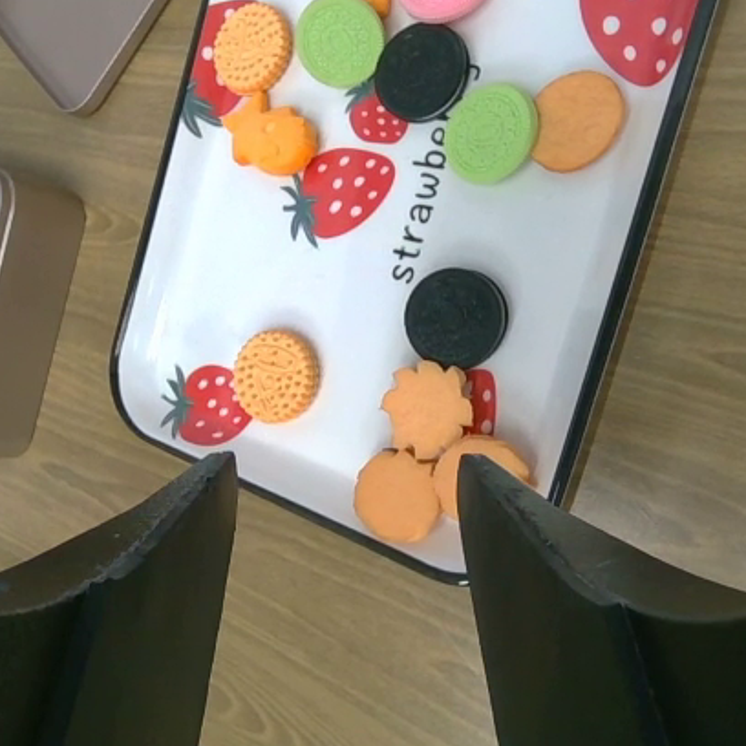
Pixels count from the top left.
I need the width of the orange cookie near (426, 406).
A) 2.4 centimetres
B) 3.7 centimetres
-> B)
Give me the range from the camera to the white strawberry-print tray near (236, 260).
A) 39.4 centimetres
B) 59.6 centimetres
-> A)
how far between the orange cookie near (426, 406) and the white strawberry-print tray near (236, 260)
A) 14.3 centimetres
B) 8.4 centimetres
-> A)
